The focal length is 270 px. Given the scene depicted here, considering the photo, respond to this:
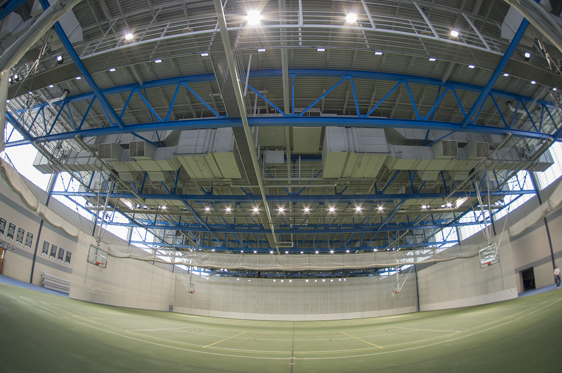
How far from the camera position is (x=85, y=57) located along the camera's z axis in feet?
41.5

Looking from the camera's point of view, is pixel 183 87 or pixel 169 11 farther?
pixel 183 87

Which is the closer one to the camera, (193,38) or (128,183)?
(193,38)

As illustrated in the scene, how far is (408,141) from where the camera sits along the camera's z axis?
58.7ft

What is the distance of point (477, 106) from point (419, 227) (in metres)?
17.2

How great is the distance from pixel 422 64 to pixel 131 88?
1687 cm

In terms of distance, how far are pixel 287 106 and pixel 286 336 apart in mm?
12637

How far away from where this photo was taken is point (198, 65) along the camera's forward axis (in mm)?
15503

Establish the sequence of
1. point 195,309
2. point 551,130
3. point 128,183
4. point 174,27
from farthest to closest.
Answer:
point 195,309, point 128,183, point 551,130, point 174,27

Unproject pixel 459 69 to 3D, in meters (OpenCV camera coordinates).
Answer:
(10.11, -6.60, 14.86)

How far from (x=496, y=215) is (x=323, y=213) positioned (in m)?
21.2

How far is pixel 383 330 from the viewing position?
55.0 feet

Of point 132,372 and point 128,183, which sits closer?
point 132,372

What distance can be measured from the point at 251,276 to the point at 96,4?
5600 centimetres

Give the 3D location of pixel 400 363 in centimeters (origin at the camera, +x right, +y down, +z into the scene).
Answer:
(287, 424, 647)

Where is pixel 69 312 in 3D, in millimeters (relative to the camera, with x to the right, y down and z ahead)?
(-9873, 5882, 13166)

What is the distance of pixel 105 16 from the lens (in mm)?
13951

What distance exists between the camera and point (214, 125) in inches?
564

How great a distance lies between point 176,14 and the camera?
45.2 ft

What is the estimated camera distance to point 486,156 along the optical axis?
16.5m

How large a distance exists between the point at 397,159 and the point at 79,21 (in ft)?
61.0

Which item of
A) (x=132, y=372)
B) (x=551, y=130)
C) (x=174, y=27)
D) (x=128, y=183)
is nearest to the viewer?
(x=132, y=372)

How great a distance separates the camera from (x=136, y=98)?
1847 cm
